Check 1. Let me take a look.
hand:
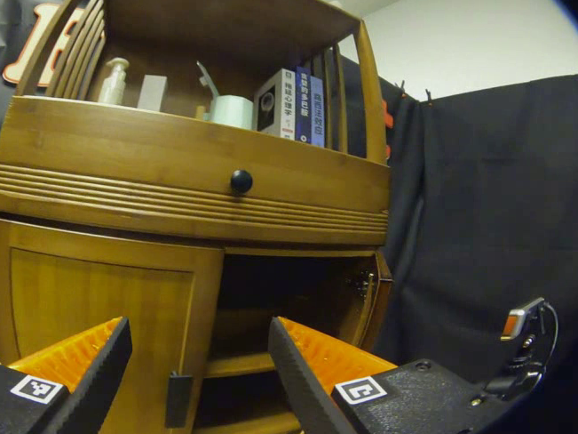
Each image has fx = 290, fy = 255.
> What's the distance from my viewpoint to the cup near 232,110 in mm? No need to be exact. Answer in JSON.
{"estimate_mm": 438}
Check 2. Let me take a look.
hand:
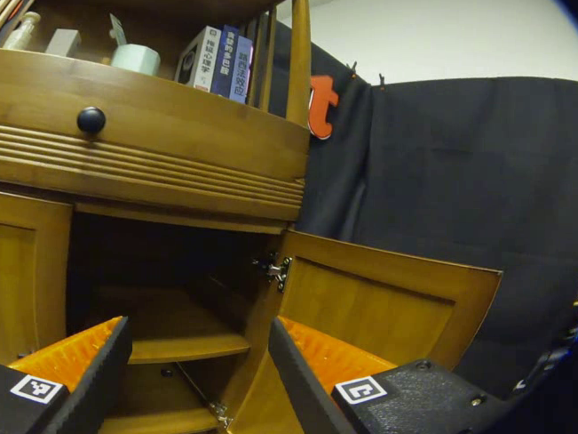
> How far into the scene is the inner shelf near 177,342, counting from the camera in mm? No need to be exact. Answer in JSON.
{"estimate_mm": 349}
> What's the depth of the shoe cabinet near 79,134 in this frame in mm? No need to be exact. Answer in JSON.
{"estimate_mm": 182}
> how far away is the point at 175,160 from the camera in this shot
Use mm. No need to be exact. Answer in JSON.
{"estimate_mm": 244}
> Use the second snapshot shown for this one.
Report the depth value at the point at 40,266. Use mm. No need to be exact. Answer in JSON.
{"estimate_mm": 181}
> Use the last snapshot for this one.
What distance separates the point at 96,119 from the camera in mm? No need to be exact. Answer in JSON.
{"estimate_mm": 182}
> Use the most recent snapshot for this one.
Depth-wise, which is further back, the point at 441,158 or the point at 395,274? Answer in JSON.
{"estimate": "point at 441,158"}
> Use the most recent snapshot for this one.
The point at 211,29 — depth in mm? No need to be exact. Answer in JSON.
{"estimate_mm": 439}
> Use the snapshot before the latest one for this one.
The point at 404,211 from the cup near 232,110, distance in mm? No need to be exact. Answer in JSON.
{"estimate_mm": 778}
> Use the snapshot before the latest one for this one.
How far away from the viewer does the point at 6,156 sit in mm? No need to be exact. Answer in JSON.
{"estimate_mm": 168}
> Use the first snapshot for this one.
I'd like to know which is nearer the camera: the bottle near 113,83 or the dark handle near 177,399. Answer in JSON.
{"estimate": "dark handle"}
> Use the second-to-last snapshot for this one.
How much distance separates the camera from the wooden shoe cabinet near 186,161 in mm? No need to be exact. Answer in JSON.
{"estimate_mm": 274}
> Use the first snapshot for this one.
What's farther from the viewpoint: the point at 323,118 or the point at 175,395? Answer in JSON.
{"estimate": "point at 323,118"}
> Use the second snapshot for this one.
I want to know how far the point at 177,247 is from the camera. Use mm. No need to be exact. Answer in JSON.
{"estimate_mm": 583}
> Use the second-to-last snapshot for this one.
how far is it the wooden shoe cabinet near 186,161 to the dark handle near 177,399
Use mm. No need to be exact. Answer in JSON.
{"estimate_mm": 366}
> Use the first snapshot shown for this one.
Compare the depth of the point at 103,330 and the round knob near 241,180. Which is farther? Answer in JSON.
{"estimate": "round knob near 241,180"}
